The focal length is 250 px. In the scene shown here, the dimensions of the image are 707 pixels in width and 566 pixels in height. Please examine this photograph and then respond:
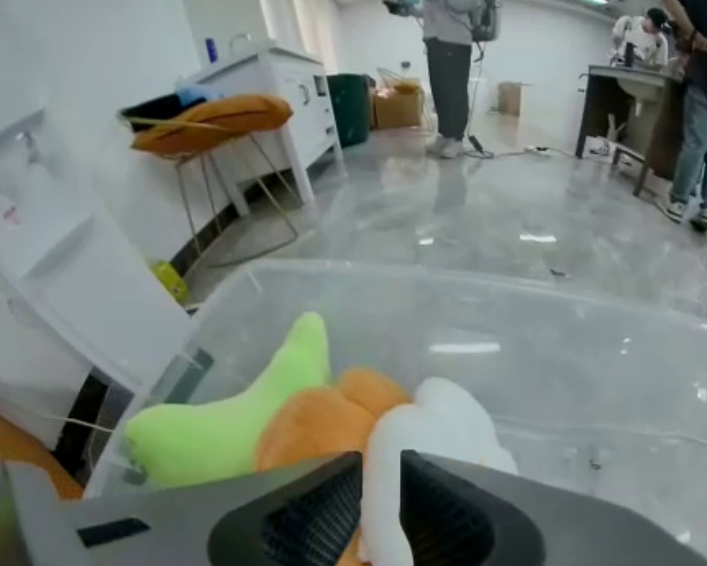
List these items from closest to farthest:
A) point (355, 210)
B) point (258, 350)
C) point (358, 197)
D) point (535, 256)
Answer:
point (258, 350), point (535, 256), point (355, 210), point (358, 197)

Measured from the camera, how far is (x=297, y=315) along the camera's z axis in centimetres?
32.8

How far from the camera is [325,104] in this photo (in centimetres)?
175.5

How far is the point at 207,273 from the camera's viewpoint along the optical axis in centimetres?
106.3

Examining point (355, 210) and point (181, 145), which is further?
point (355, 210)

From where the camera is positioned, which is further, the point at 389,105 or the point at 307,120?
the point at 389,105

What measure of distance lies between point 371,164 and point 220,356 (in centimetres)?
184.3

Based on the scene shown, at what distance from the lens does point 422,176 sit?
1.436m

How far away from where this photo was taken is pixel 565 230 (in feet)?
2.598

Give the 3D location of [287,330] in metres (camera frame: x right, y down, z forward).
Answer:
(-0.089, 0.062, 0.327)

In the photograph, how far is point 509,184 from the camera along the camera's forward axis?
3.925 feet

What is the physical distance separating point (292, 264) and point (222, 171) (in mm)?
1386

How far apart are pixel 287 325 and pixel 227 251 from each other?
1019 mm

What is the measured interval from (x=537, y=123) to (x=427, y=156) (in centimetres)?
255.8

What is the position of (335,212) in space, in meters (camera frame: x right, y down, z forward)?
(-0.088, -0.340, 1.211)

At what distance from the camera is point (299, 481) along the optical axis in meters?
0.068

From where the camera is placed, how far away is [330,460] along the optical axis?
87 mm

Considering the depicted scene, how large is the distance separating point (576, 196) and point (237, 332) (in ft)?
5.290

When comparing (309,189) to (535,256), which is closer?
(535,256)

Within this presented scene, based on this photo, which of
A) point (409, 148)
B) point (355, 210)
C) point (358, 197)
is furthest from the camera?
point (409, 148)

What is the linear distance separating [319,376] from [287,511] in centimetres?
24.3

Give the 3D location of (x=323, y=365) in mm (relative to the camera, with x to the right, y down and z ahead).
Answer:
(-39, 103, 305)

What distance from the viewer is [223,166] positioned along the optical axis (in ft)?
4.366
